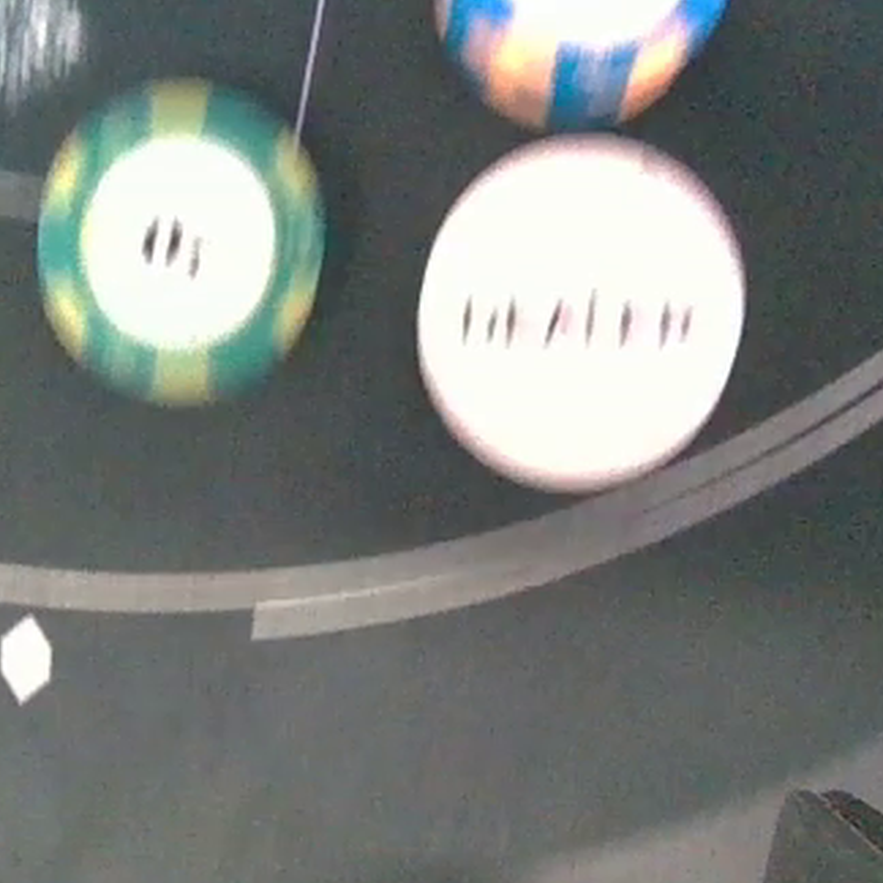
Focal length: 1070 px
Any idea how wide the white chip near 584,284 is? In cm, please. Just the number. 4.7
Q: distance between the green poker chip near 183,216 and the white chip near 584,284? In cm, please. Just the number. 5.9
